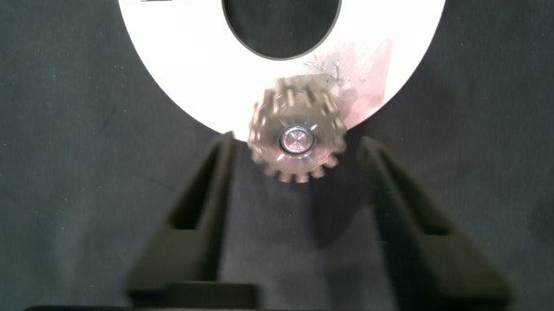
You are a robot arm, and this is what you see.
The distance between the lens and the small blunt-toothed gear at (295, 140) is 4.7 in.
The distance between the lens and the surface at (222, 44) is 5.2 in.
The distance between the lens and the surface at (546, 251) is 7.9 in.
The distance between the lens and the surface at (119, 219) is 7.2 in.
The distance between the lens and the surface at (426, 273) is 2.9 in.
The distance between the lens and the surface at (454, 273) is 2.8 in.
